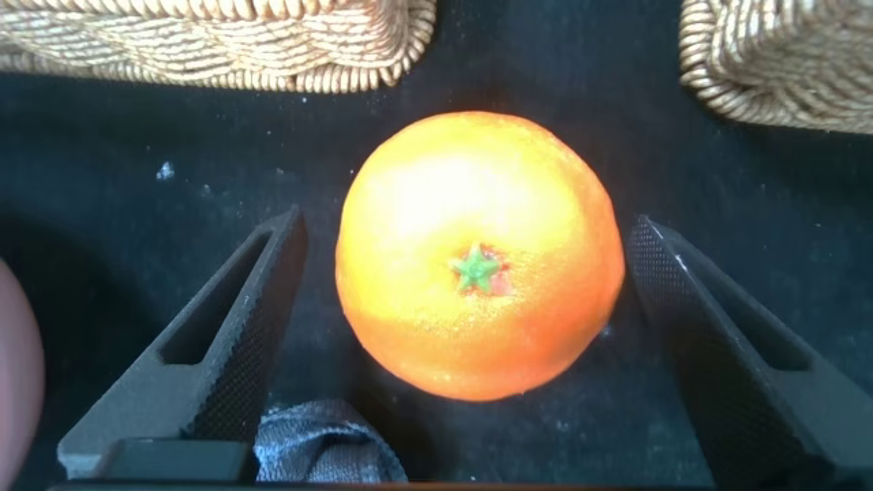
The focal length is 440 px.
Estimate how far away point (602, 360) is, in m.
0.148
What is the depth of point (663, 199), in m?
0.142
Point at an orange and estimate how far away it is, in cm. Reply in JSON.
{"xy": [480, 261], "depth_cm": 9.3}
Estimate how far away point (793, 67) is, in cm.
11.1
